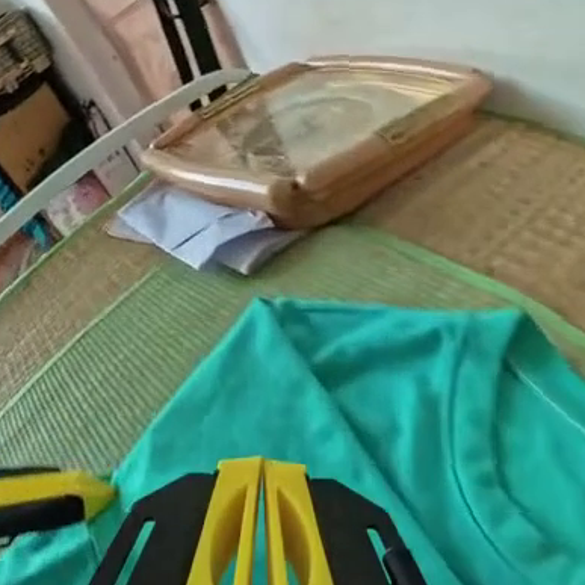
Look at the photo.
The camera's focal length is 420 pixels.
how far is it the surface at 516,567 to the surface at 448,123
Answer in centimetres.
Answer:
about 52.1 cm
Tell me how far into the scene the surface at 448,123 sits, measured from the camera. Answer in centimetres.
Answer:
about 54.6 cm
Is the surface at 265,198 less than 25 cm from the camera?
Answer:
no
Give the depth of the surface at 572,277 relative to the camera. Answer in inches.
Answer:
about 14.2 in
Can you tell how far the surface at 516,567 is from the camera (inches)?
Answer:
about 7.8 in
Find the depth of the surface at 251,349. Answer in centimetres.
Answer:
about 36.4 cm
